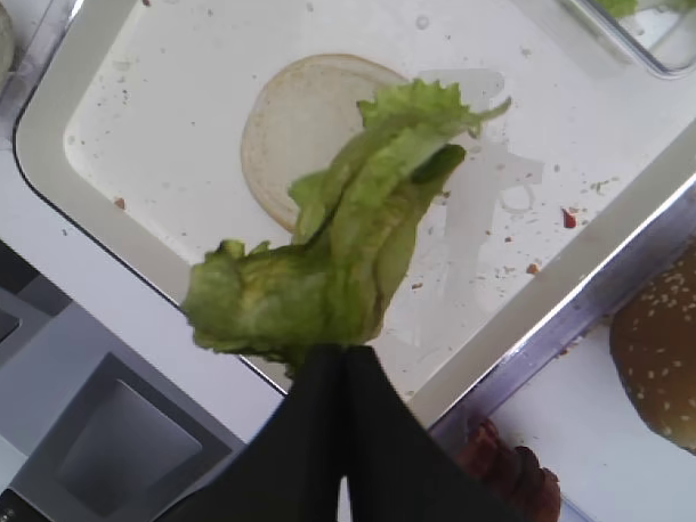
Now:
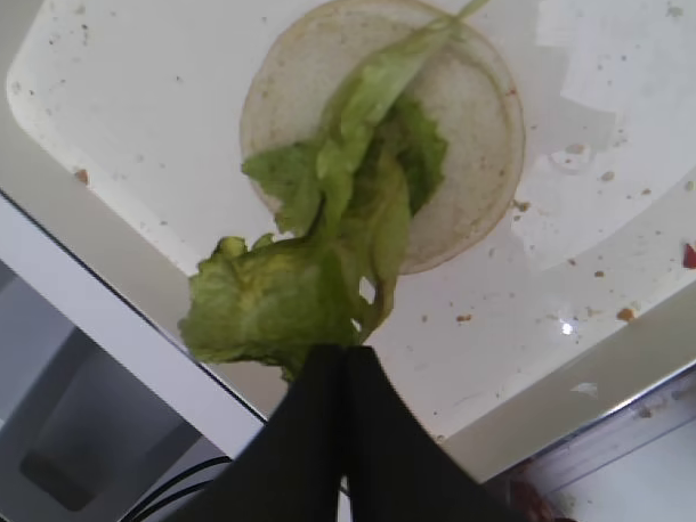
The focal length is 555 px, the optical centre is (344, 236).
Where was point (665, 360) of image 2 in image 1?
[559, 293]
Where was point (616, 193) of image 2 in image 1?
[510, 177]
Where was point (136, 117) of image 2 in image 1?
[162, 154]
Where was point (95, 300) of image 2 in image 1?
[126, 306]
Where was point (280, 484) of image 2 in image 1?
on the gripper
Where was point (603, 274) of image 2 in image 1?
[510, 239]
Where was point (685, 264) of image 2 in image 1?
[565, 226]
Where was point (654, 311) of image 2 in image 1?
[550, 265]
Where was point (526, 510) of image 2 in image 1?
[476, 430]
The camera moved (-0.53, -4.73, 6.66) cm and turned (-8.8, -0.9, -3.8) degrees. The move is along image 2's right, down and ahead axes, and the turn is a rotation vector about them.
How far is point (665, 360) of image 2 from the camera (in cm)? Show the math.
Match in image 1: (559, 293)
Lens distortion: small
Without the rotation = (559, 293) rotated by (8.8, 0.9, 3.8) degrees = (566, 222)
Parallax in y = 222 - 360 = -138 px
Pixels from centre = 222 - 236 = -14 px
Depth = (focal length * move down - pixels from centre * move ahead) / parallax = (555 * (-4.73) - (-14) * 6.66) / (-138) = (-2625.15 - (-93.24)) / (-138) = -2531.91 / (-138) = 18.3 cm
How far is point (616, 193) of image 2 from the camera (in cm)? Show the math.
Match in image 1: (510, 177)
Lens distortion: small
Without the rotation = (510, 177) rotated by (8.8, 0.9, 3.8) degrees = (531, 100)
Parallax in y = 100 - 193 = -93 px
Pixels from centre = 100 - 236 = -136 px
Depth = (focal length * move down - pixels from centre * move ahead) / parallax = (555 * (-4.73) - (-136) * 6.66) / (-93) = (-2625.15 - (-905.76)) / (-93) = -1719.39 / (-93) = 18.5 cm
